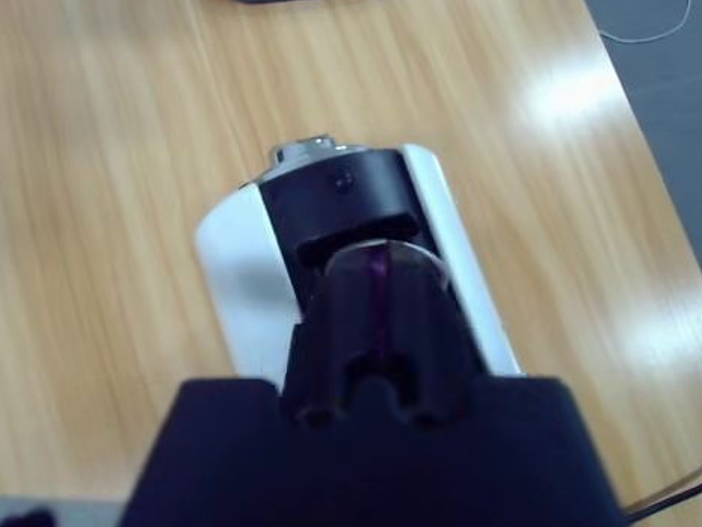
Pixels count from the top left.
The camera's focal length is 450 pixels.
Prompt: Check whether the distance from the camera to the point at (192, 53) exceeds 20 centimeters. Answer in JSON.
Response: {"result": true}

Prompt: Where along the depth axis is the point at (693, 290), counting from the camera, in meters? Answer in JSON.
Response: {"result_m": 0.405}

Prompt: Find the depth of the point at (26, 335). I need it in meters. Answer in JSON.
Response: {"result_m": 0.316}

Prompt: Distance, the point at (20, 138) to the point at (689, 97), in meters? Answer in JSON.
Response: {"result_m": 1.732}

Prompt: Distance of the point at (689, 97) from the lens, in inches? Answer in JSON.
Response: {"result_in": 54.2}

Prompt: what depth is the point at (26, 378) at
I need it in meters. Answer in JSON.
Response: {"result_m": 0.311}

